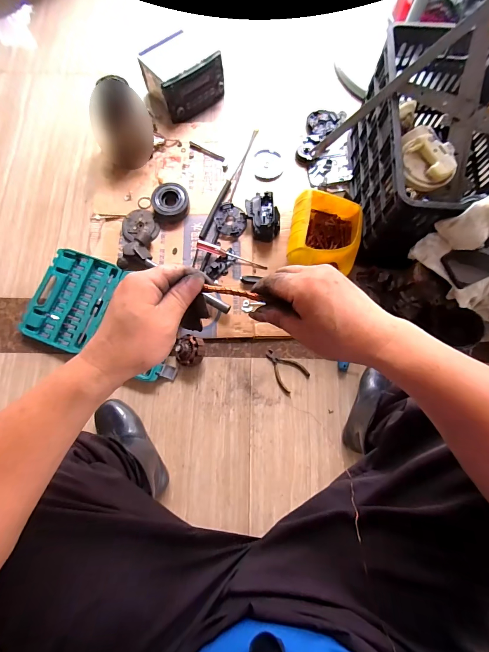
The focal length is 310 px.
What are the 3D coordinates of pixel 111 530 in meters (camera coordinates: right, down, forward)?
(-0.146, 0.225, 0.336)

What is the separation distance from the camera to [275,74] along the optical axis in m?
1.087

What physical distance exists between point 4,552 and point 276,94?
1.292 metres

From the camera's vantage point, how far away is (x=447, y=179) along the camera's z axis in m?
0.635

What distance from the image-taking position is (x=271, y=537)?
42.0 cm

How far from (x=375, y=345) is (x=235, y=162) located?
87.3 centimetres

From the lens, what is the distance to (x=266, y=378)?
78.7 centimetres

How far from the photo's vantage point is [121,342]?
245 millimetres

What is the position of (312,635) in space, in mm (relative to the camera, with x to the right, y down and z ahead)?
(69, 314, 310)

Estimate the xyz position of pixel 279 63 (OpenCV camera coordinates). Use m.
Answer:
(0.128, -0.950, 1.106)

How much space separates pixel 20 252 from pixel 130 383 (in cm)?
52.6

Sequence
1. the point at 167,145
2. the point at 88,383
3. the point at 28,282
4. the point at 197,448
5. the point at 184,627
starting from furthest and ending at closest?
the point at 167,145 → the point at 28,282 → the point at 197,448 → the point at 184,627 → the point at 88,383

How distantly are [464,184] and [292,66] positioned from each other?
0.726m

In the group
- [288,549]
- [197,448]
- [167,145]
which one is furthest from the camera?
[167,145]

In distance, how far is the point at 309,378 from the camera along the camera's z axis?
2.601ft

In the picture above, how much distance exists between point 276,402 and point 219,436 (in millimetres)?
164

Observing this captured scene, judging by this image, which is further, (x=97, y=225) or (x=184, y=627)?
(x=97, y=225)

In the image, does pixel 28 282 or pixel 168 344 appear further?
pixel 28 282

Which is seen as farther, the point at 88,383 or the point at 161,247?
the point at 161,247

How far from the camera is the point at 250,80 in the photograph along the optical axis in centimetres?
107.8

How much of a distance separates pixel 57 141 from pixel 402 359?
48.64 inches

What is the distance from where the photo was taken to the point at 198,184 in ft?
3.034

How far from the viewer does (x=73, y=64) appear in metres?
1.067
